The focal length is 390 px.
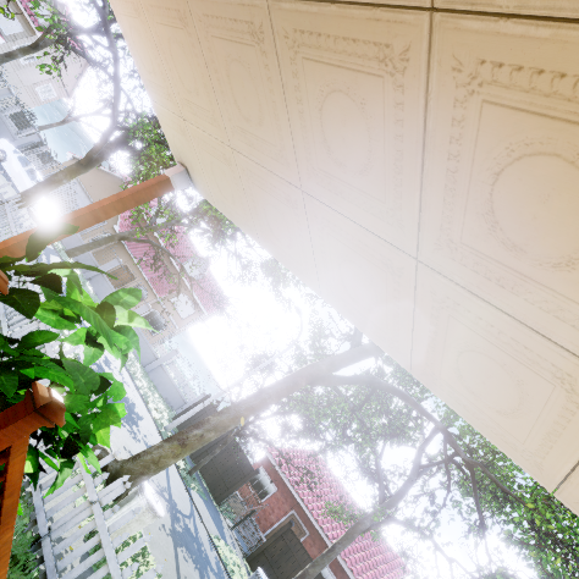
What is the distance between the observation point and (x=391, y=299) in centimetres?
229

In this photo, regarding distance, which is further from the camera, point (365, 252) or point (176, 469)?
point (176, 469)

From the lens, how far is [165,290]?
37004mm

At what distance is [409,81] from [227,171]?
2421 mm

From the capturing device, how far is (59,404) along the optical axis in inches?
61.2

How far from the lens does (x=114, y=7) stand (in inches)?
157

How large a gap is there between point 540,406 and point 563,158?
111 centimetres

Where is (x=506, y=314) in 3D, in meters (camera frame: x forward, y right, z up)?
(1.55, 0.91, -0.11)

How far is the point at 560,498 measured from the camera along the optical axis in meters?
1.83

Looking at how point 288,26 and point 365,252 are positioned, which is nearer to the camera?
point 288,26

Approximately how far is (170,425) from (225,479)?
4182 millimetres

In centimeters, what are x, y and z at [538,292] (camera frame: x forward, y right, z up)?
(137, 92, -1)

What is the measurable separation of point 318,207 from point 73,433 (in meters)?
2.60

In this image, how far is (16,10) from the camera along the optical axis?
33.6m

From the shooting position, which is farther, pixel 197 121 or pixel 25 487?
pixel 25 487

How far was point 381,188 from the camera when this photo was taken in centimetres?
186

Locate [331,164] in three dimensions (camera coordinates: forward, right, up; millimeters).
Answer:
(2122, 237, 669)

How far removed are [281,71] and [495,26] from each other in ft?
4.10

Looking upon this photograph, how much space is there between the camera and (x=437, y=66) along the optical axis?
129 cm

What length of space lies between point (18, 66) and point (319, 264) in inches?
1716

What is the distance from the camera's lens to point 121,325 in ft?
14.0

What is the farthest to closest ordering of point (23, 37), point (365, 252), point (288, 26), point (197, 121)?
point (23, 37) → point (197, 121) → point (365, 252) → point (288, 26)

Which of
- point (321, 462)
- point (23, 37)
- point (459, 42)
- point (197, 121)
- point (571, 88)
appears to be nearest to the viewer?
point (571, 88)
